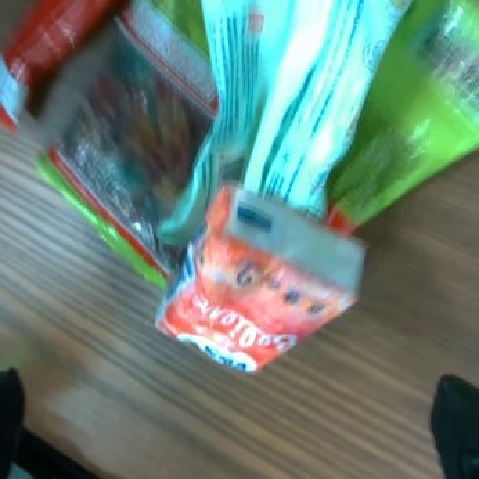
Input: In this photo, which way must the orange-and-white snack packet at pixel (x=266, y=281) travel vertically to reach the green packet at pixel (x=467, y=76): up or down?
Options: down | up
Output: up
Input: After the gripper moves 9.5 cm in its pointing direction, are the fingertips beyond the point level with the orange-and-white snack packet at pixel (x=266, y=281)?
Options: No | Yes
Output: Yes
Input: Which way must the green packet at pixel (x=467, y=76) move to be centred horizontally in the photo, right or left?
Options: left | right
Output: left
